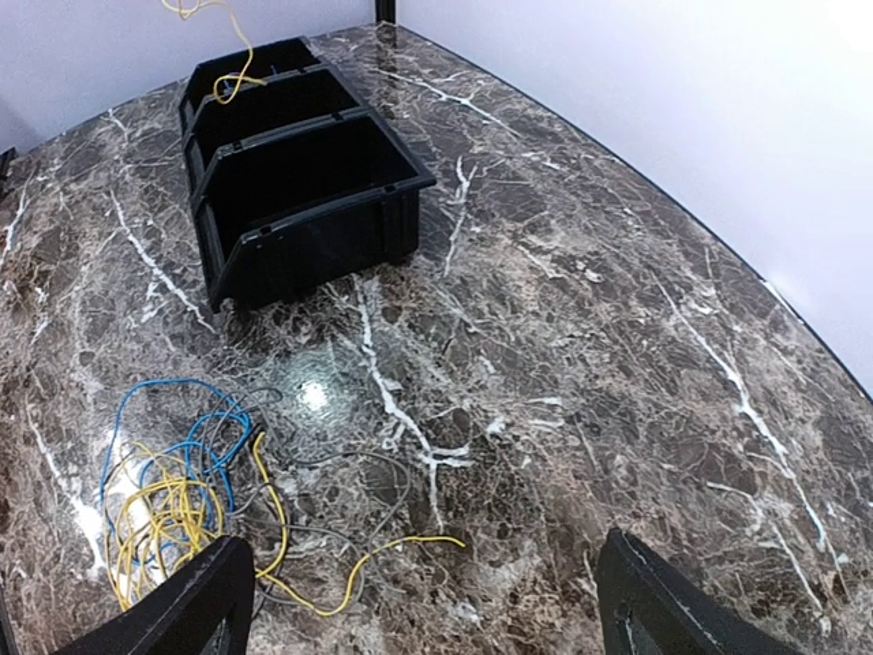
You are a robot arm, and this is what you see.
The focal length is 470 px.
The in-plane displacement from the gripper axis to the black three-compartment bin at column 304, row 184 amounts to 10.8 centimetres left and 3.3 centimetres up.
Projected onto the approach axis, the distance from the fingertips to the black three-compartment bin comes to 35.0 centimetres.
